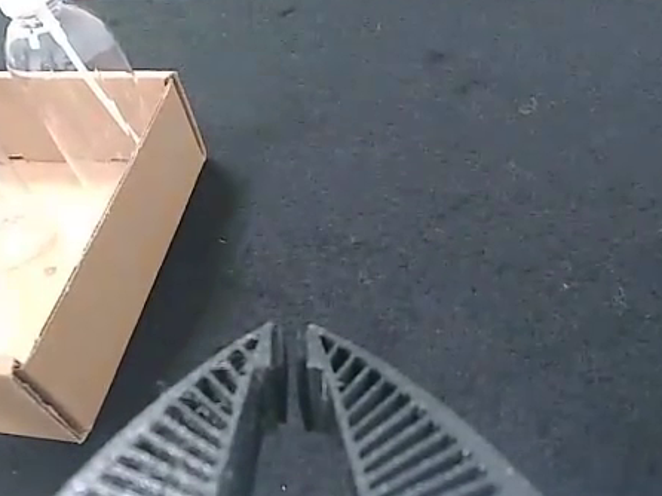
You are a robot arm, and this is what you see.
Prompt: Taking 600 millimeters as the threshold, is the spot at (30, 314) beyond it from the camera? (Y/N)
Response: N.

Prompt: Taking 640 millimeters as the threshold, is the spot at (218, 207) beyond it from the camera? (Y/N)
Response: N.

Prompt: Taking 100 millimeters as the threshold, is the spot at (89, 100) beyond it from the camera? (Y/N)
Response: Y.

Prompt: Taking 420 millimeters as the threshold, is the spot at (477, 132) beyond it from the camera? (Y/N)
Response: N.

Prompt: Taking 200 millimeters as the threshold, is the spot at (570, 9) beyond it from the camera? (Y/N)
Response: Y.

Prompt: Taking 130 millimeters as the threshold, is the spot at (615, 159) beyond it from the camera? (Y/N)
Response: Y.

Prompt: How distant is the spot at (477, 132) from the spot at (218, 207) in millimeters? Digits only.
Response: 124

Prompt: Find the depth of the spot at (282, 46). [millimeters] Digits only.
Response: 383

